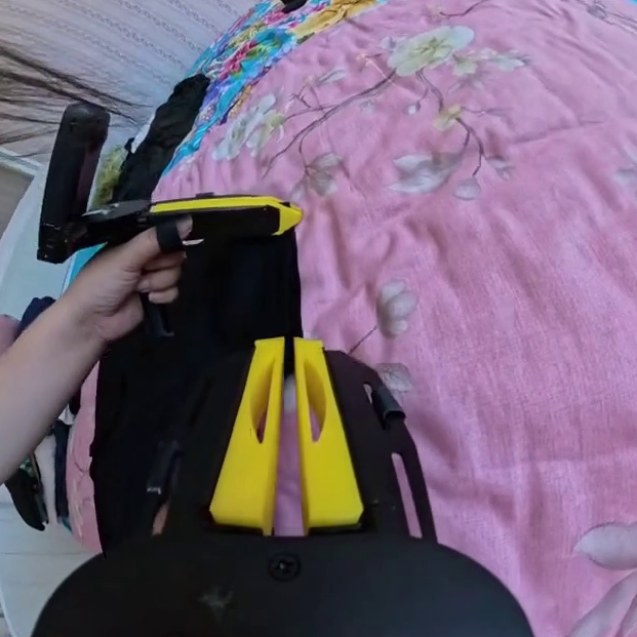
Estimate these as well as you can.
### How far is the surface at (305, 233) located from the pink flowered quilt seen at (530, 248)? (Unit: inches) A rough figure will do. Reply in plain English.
I get 7 in.

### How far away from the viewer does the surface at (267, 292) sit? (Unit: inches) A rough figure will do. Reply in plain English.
About 10 in.

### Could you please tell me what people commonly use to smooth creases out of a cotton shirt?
A clothes iron

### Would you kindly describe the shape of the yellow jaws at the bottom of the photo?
Tapered wedges with oval openings

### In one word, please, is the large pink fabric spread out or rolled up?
Spread

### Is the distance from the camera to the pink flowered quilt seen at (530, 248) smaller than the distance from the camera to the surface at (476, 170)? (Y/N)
Y

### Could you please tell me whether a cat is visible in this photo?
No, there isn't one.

